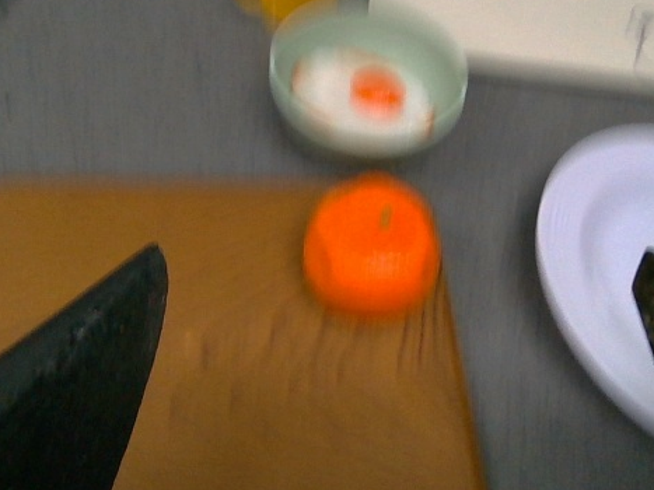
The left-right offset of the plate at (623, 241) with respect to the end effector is 181 millimetres to the right.
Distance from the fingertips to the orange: 184 millimetres.
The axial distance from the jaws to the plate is 222 millimetres.
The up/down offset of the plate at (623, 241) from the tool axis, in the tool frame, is 166 millimetres down.
